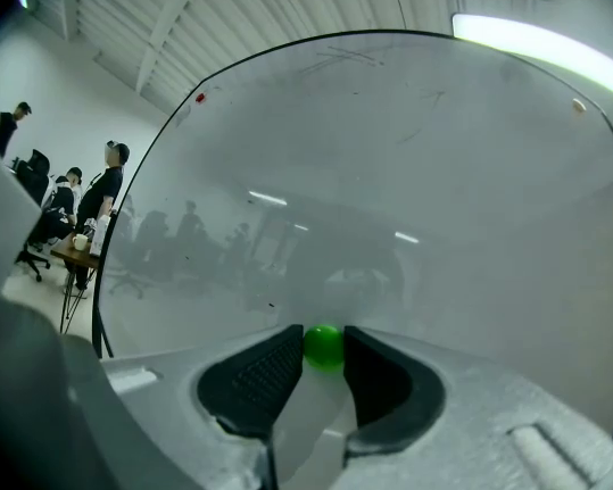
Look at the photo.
What is the distance between the green magnet at (x=324, y=347) and point (x=283, y=214), measured point to point? Tell me briefly. -> That's roughly 97mm.
Work out how far the green magnet at (x=324, y=347) is from the camera's viewpoint. Tell me briefly. -> Depth: 97mm.
I'd like to know which is nearer the camera: point (x=190, y=114) or point (x=317, y=229). Tell me briefly. -> It looks like point (x=317, y=229) is nearer.
